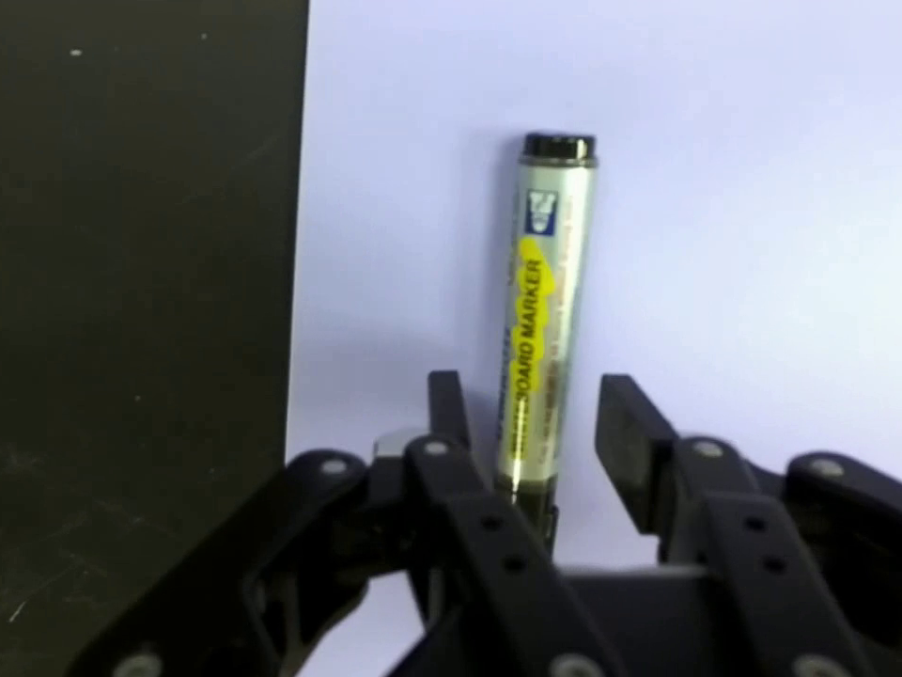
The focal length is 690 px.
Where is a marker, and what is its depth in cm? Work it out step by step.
Position in the image: (555, 184)
Endpoints: (505, 335), (571, 342)
Size in pixels = sqrt((571 - 505)^2 + (342 - 335)^2) = 66 px
Physical size: about 1.7 cm
Depth = focal length * physical size / size in pixels = 690 * 1.7 / 66 = 17.8 cm
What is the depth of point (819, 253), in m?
0.192
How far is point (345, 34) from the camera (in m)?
0.159
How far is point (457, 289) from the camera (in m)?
0.183
